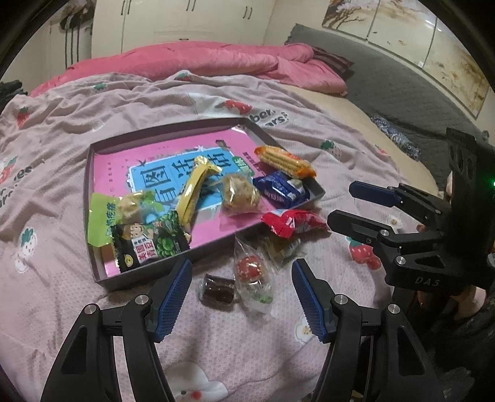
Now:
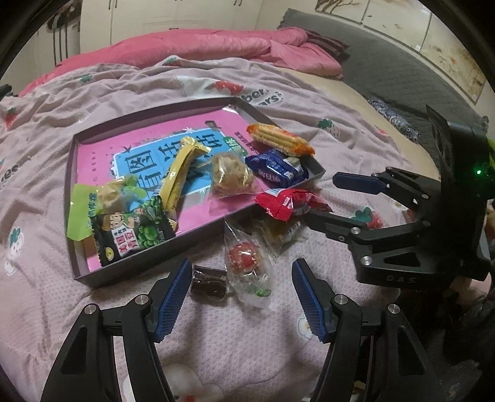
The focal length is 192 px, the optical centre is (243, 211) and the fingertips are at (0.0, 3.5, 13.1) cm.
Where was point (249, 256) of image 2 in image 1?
[255, 267]
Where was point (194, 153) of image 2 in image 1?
[207, 173]
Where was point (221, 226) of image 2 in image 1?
[231, 241]
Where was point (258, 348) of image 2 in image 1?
[259, 349]
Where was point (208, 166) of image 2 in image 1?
[218, 185]
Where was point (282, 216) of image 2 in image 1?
[285, 234]
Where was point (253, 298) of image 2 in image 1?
[257, 304]
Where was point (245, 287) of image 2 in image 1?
[251, 294]
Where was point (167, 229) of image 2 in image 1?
[182, 241]
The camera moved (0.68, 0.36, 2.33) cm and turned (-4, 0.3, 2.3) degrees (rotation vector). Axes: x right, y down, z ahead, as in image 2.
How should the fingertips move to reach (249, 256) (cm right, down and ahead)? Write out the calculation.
In image 1: (255, 267)
Lens distortion: small
Without the rotation = (255, 267) rotated by (4, -0.3, -2.3) degrees = (256, 252)
Shift in x = 256 - 249 = 7 px, too small to triangulate
Depth by eye ~ 14.5 cm
Right of the camera = (x - centre x) * depth / focal length = (249 - 243) * 14.5 / 192 = 0.5 cm
Down from the camera = (y - centre y) * depth / focal length = (256 - 211) * 14.5 / 192 = 3.4 cm
From the fingertips = (right, down, depth) - fingertips = (0.5, 3.4, 14.5) - (0.0, 3.5, 13.1) = (0.5, -0.1, 1.4) cm
Would closing now pinch that exact spot? maybe
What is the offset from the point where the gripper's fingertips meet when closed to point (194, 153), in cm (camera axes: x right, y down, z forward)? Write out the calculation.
In image 1: (207, 173)
Lens distortion: too large to triangulate
Depth by eye ~ 20.3 cm
Right of the camera ~ -5.5 cm
Down from the camera ~ -6.6 cm
From the fingertips = (right, down, depth) - fingertips = (-5.5, -6.6, 20.3) - (0.0, 3.5, 13.1) = (-5.5, -10.1, 7.2) cm
Would closing now pinch that exact spot? no
